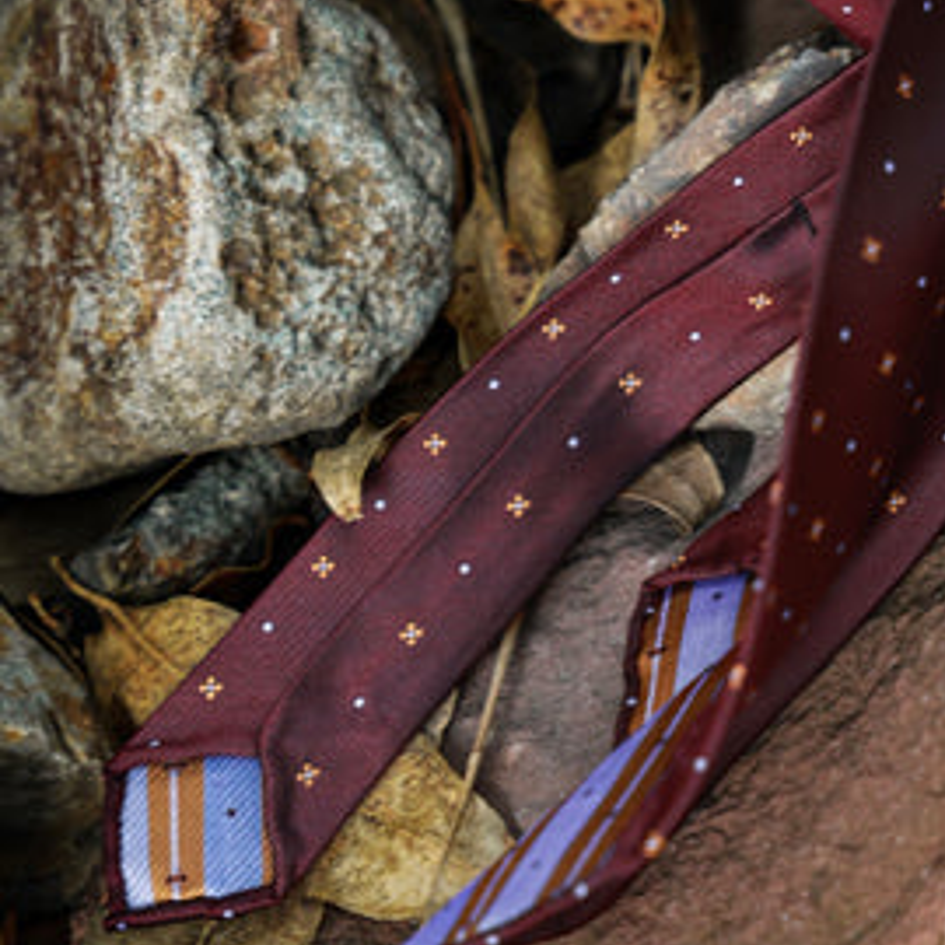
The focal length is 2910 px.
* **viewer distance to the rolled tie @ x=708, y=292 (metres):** 0.751
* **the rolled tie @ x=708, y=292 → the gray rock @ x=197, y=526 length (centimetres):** 14.7
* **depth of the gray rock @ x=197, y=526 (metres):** 0.759
